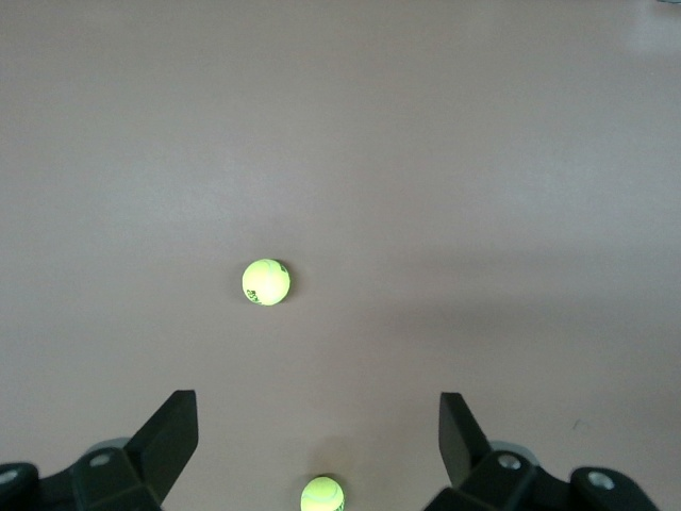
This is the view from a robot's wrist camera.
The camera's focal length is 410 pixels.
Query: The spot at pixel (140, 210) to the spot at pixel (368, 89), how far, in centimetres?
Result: Around 38.9 centimetres.
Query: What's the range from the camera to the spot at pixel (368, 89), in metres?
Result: Around 0.611 metres.
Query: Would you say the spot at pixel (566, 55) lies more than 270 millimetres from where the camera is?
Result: Yes.
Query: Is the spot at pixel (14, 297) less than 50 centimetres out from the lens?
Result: No.
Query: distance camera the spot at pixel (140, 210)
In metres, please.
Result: Around 0.627 metres.
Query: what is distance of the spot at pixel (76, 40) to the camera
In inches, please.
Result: Around 23.7 inches.
